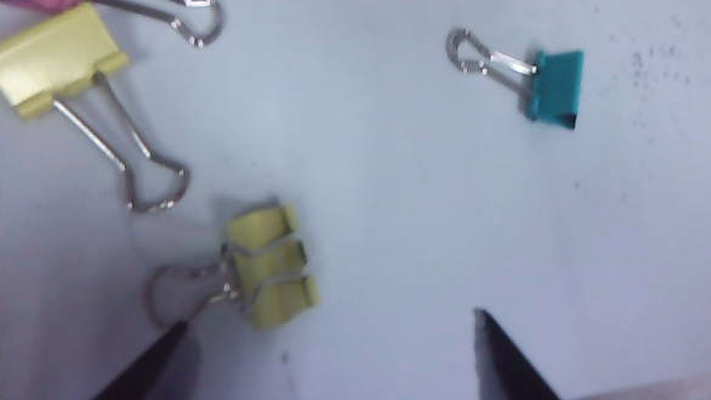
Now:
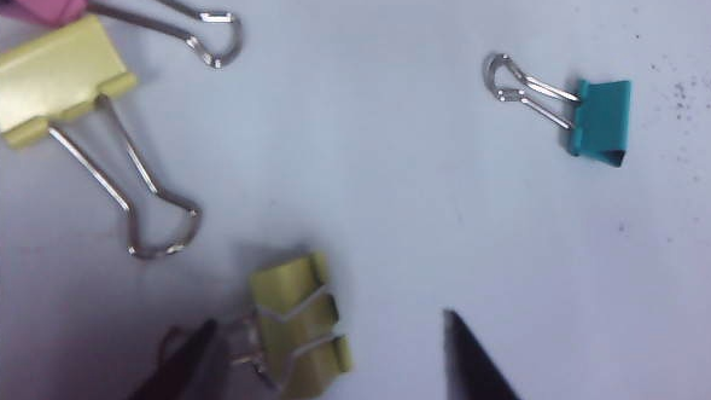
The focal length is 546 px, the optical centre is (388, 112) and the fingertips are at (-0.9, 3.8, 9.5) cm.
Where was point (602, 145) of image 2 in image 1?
[557, 110]
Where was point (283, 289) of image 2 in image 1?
[255, 232]
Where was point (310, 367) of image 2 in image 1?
[279, 297]
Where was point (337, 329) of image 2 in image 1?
[305, 271]
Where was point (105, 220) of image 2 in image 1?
[105, 180]
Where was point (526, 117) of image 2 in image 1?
[487, 86]
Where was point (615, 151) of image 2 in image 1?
[568, 115]
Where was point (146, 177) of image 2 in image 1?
[140, 142]
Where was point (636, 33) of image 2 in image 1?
[596, 7]
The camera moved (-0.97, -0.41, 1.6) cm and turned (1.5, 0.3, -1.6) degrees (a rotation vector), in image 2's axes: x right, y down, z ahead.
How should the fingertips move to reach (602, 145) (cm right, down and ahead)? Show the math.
Match in image 1: (557, 110)
Lens distortion: small
Corrected for the turn = (557, 110) rotated by (-1.5, -0.3, 1.6) degrees = (554, 129)
Shift in x = 554 - 602 = -48 px
Pixels from centre = 554 - 388 = 166 px
Depth = (focal length · move right - pixels from centre · move ahead) / shift = (546 · (-0.97) - 166 · 1.6) / (-48) = (-529.62 - 265.6) / (-48) = -795.22 / (-48) = 16.6 cm
Right of the camera = (x - centre x) · depth / focal length = (602 - 388) · 16.6 / 546 = 6.5 cm
Down from the camera = (y - centre y) · depth / focal length = (145 - 112) · 16.6 / 546 = 1.0 cm
Offset = (right, down, depth) - fingertips = (6.5, 1.0, 16.6) - (-0.9, 3.8, 9.5) = (7.4, -2.8, 7.1) cm
Would the fingertips close on that exact spot? no
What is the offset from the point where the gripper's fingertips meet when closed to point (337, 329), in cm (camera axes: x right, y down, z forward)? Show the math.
Match in image 1: (305, 271)
Lens distortion: small
Corrected for the turn = (305, 271) rotated by (-1.5, -0.3, 1.6) degrees = (297, 284)
Shift in y = 284 - 329 = -45 px
Pixels from centre = 284 - 112 = 172 px
Depth = (focal length · move down - pixels from centre · move ahead) / shift = (546 · (-0.41) - 172 · 1.6) / (-45) = (-223.86 - 275.2) / (-45) = -499.06 / (-45) = 11.1 cm
Right of the camera = (x - centre x) · depth / focal length = (337 - 388) · 11.1 / 546 = -1.0 cm
Down from the camera = (y - centre y) · depth / focal length = (329 - 112) · 11.1 / 546 = 4.4 cm
Offset = (right, down, depth) - fingertips = (-1.0, 4.4, 11.1) - (-0.9, 3.8, 9.5) = (-0.1, 0.6, 1.6) cm
Would the fingertips close on that exact spot? maybe
